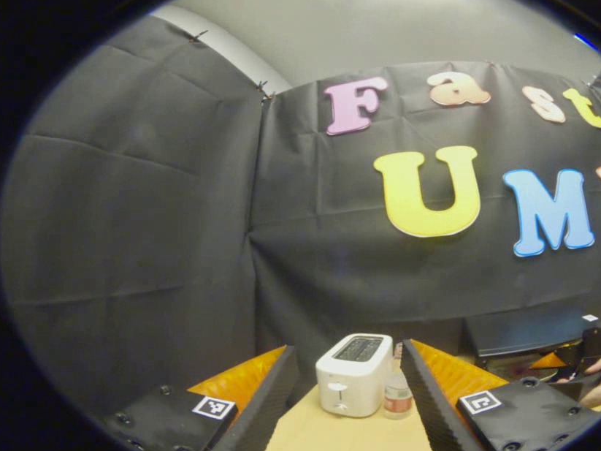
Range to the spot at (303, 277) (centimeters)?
About 80.7 centimeters from the camera.
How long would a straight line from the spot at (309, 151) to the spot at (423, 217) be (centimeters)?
Roughly 57.1 centimeters.
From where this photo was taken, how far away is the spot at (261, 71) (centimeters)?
Maybe 193.0 centimeters.
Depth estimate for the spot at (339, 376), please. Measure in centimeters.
Close to 36.9 centimeters.
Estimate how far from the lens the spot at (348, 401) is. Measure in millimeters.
Somewhere near 352 millimeters.
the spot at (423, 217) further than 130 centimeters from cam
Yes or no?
no
